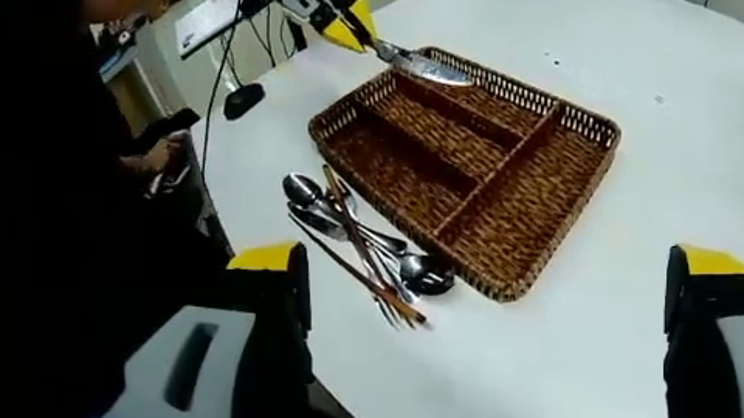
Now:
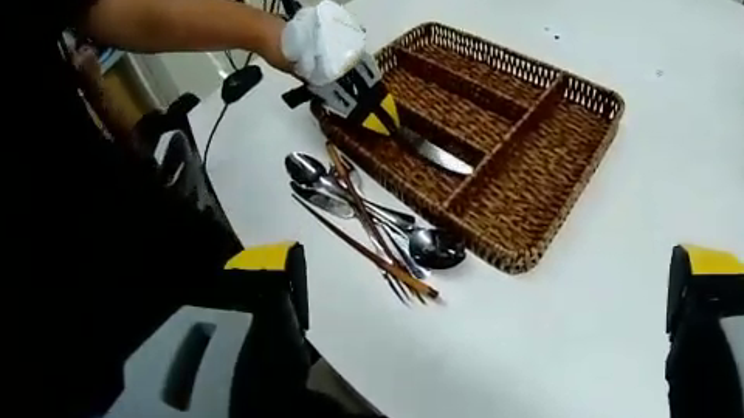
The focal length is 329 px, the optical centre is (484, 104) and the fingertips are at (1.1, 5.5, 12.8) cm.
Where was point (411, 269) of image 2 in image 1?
[401, 294]
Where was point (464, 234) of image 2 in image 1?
[453, 262]
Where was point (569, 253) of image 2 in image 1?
[561, 282]
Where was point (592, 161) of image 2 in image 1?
[586, 192]
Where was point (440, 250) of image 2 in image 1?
[429, 277]
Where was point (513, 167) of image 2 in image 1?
[507, 196]
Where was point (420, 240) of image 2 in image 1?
[411, 266]
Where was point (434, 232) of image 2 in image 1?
[425, 259]
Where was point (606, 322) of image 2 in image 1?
[595, 351]
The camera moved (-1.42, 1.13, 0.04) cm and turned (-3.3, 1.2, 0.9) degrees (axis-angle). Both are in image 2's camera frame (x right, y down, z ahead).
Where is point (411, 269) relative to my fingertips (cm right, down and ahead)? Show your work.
In image 1: (401, 294)
Lens distortion: too large to triangulate
Estimated depth ≈ 29.2 cm
Right of the camera ≈ -7.3 cm
Down from the camera ≈ 16.6 cm
Offset = (right, down, depth) - fingertips = (-7.3, 16.6, 29.2) - (1.1, 5.5, 12.8) = (-8.4, 11.1, 16.4) cm
Is that point where the fingertips would close? no
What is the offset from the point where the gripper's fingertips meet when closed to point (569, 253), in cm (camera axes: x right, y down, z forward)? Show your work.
In image 1: (561, 282)
Lens distortion: too large to triangulate
Estimated depth ≈ 30.3 cm
Right of the camera ≈ 8.7 cm
Down from the camera ≈ 15.2 cm
Offset = (right, down, depth) - fingertips = (8.7, 15.2, 30.3) - (1.1, 5.5, 12.8) = (7.6, 9.7, 17.5) cm
Is that point where the fingertips would close? no
